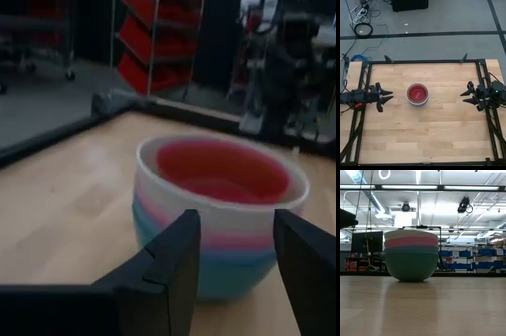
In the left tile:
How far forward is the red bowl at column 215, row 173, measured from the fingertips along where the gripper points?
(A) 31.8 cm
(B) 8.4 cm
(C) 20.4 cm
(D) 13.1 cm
C

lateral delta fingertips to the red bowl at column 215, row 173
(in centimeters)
0.8 cm left

